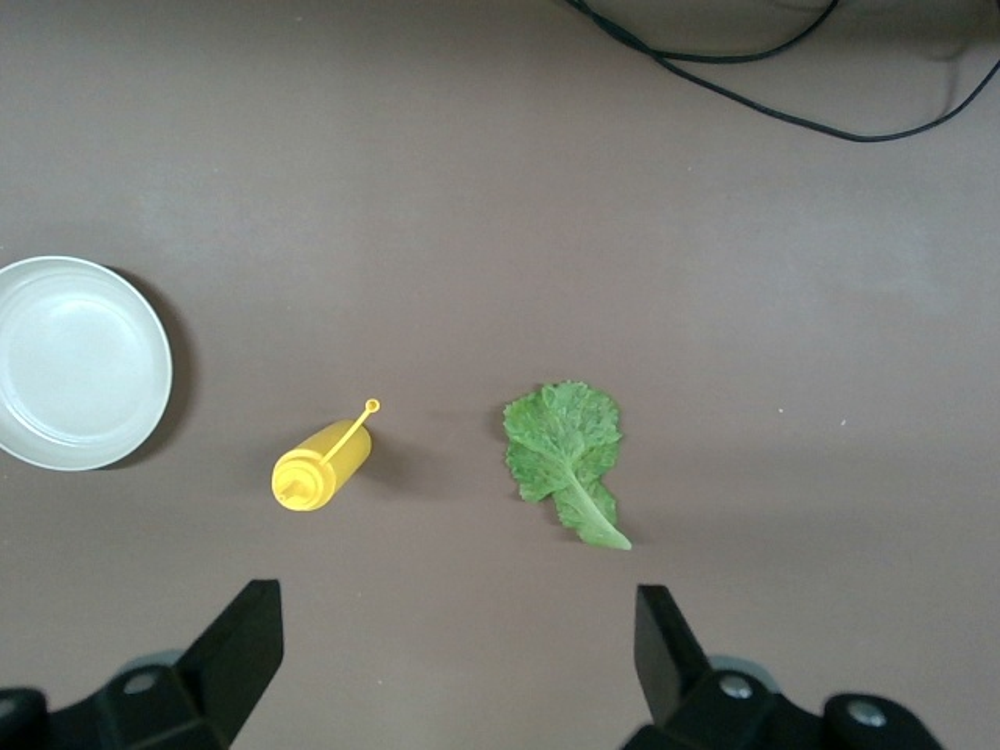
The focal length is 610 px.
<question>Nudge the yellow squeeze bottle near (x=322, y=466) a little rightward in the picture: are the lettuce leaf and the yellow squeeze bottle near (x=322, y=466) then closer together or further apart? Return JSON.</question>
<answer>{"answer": "closer together"}</answer>
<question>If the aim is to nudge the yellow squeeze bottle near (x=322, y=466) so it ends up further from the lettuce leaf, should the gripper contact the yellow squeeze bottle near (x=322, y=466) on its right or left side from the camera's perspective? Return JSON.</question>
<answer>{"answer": "right"}</answer>
